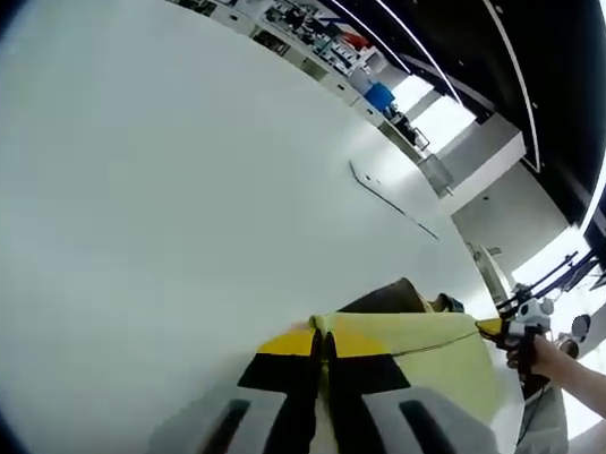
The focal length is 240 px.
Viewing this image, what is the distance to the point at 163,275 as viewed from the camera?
3.65 inches

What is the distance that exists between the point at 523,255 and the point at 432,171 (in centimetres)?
286.2

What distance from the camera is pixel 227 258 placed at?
12.2cm

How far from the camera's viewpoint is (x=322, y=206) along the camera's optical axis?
0.218 metres

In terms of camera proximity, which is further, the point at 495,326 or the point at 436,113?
the point at 436,113

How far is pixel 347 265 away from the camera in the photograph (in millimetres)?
188

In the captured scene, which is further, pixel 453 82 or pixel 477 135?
pixel 453 82

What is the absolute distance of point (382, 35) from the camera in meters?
4.691

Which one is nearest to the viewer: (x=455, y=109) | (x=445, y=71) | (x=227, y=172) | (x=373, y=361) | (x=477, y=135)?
(x=373, y=361)

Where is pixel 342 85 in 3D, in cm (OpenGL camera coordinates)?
(33.7, 128.6, -187.4)

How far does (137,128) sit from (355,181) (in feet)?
0.879

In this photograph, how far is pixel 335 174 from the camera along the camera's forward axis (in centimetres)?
28.7

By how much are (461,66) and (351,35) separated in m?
3.286

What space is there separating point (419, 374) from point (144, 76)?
349mm

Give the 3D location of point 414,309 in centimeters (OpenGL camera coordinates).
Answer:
(9.9, -7.5, -19.0)

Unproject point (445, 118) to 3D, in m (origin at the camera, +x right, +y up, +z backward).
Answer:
(3.508, 2.752, -4.738)

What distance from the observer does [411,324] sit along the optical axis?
0.165 meters

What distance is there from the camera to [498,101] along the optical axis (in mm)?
2779

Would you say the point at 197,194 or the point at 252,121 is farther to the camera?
the point at 252,121

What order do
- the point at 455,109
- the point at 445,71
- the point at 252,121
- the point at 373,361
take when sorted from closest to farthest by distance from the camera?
the point at 373,361
the point at 252,121
the point at 445,71
the point at 455,109

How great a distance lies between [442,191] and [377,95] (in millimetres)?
1410

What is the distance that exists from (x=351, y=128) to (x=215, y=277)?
52.7 cm

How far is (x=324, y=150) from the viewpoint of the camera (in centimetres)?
31.6
